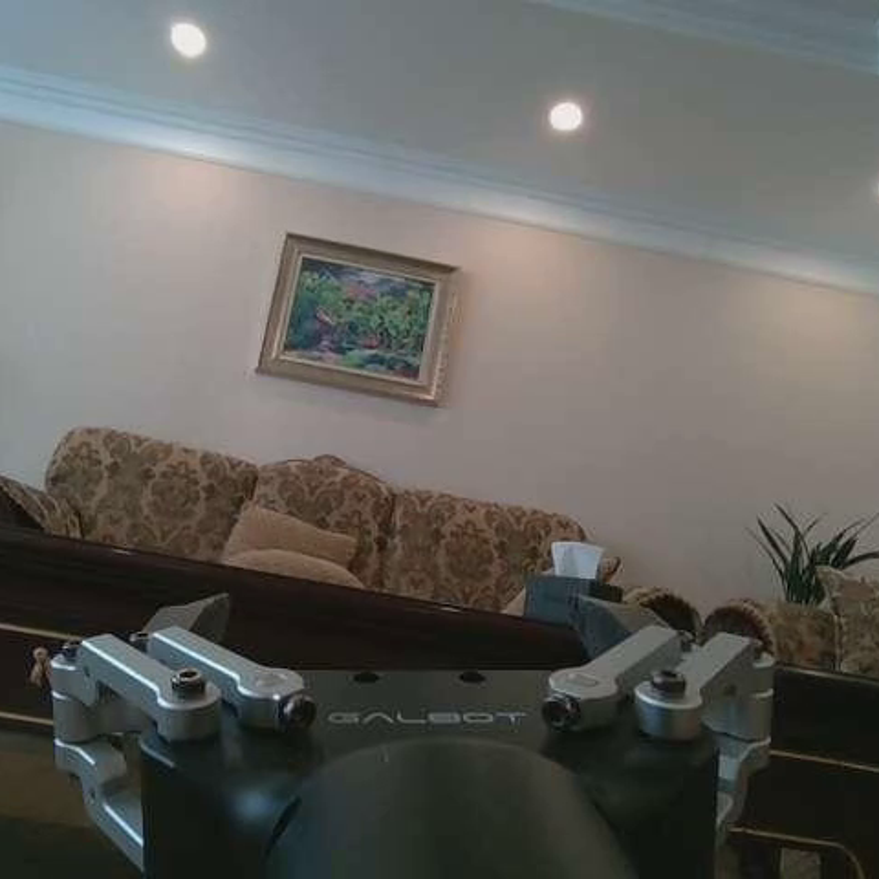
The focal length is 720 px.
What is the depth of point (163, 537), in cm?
254.6
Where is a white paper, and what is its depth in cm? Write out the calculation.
Location: (577, 559)
Opposite edges: (553, 560), (599, 560)
Apparent span = 599 - 553 = 46 px
True span ≈ 7.9 cm
Distance = focal length * true span / apparent span = 720 * 7.9 / 46 = 123.7 cm
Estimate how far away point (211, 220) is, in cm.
320.1
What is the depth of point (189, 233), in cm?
317.9
